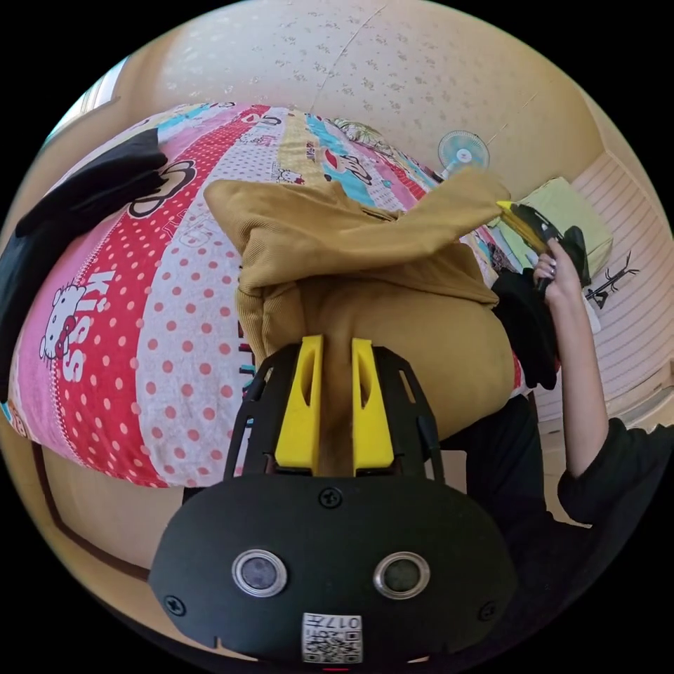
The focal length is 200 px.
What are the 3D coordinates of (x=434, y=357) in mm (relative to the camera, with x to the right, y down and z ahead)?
(109, 14, 214)

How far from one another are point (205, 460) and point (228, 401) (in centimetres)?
5.3

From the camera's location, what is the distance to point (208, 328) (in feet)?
0.439

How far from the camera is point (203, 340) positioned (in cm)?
12.9

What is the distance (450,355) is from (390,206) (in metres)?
0.410

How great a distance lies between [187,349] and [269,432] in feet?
0.344

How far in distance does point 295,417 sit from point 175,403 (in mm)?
105

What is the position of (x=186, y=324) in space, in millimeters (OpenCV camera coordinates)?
(-119, -16, 126)

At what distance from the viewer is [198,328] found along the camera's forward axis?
13.0cm

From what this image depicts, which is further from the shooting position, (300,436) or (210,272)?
(210,272)

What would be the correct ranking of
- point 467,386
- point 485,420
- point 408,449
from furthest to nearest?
point 485,420, point 467,386, point 408,449

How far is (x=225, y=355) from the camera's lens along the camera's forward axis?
5.27 inches

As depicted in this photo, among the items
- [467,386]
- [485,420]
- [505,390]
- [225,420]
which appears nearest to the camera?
[225,420]

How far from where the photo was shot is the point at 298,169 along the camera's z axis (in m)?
0.302

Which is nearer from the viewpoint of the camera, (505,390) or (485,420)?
(505,390)

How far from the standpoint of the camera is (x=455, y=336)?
24.2cm

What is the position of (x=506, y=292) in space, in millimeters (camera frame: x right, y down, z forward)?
(401, -127, 369)

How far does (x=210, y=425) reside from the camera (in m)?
0.119

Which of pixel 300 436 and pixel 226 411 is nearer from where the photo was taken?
pixel 300 436

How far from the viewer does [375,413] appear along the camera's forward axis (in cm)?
7.8

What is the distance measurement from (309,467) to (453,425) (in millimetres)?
241

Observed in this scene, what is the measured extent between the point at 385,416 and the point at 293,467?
41mm

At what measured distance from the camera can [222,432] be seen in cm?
12.2
